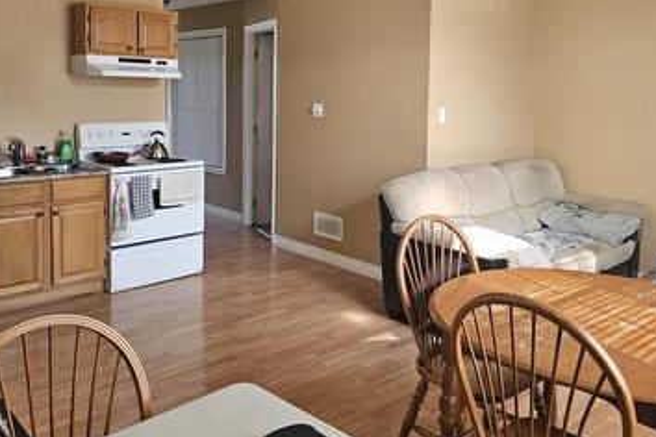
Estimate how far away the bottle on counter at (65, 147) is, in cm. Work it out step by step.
Opposite edges: (64, 131), (64, 164)
Real size ≈ 25.3 cm
Size in the image = 164 − 131 = 33 px
Focal length ≈ 600 px
Depth = focal length × real size / size in the image = 600 × 25.3 / 33 = 460.0 cm
